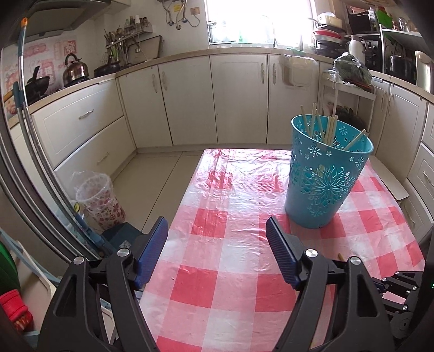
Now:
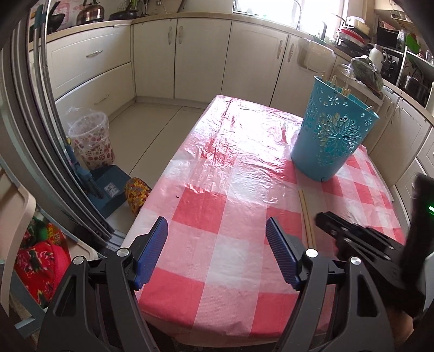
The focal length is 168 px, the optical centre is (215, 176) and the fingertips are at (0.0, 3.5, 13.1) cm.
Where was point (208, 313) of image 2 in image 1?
out of view
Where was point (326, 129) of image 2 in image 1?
[313, 183]
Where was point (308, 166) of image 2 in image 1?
[302, 218]
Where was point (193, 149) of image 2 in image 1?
[184, 225]
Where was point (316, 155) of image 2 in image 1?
[308, 208]
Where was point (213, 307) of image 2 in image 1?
out of view
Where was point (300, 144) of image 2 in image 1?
[290, 199]
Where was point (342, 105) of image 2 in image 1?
[326, 155]
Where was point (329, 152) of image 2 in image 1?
[321, 203]
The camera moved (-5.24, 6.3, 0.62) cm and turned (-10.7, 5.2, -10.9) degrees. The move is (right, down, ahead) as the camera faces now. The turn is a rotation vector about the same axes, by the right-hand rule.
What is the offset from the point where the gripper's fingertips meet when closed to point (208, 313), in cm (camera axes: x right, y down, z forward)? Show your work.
Same point in image 1: out of view, so can't triangulate
Depth ≈ 11.7 cm
Right of the camera ≈ -0.6 cm
Down from the camera ≈ 12.8 cm
From the fingertips = (right, down, depth) - fingertips = (-0.6, 12.8, 11.7) - (0.0, 3.5, 13.1) = (-0.6, 9.3, -1.4) cm
Between the fingers? no
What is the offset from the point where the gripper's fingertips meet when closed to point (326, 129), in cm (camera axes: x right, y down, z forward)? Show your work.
Same point in image 1: (313, 183)
Lens distortion: too large to triangulate
Depth ≈ 19.7 cm
Right of the camera ≈ 16.2 cm
Down from the camera ≈ -6.8 cm
From the fingertips = (right, down, depth) - fingertips = (16.2, -6.8, 19.7) - (0.0, 3.5, 13.1) = (16.2, -10.3, 6.6) cm
Between the fingers? no
